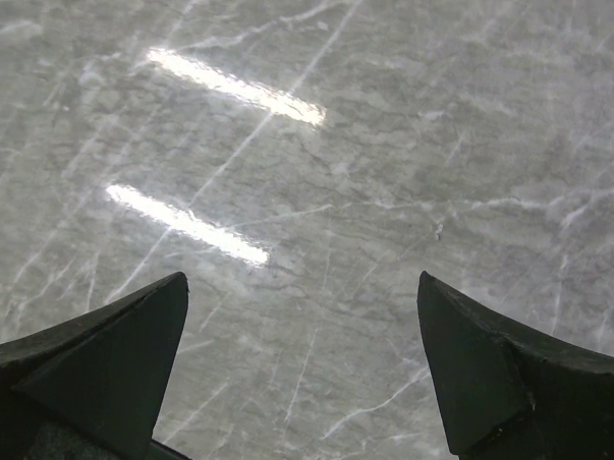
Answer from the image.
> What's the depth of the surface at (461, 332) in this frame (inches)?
4.1 inches
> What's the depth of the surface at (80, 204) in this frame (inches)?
14.1 inches
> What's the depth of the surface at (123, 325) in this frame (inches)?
4.0 inches
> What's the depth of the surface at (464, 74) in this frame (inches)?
11.2 inches
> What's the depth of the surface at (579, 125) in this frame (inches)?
10.7 inches
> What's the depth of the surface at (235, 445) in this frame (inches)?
13.9 inches
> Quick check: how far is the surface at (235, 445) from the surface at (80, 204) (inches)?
10.0 inches
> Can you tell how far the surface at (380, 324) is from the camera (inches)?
12.4 inches
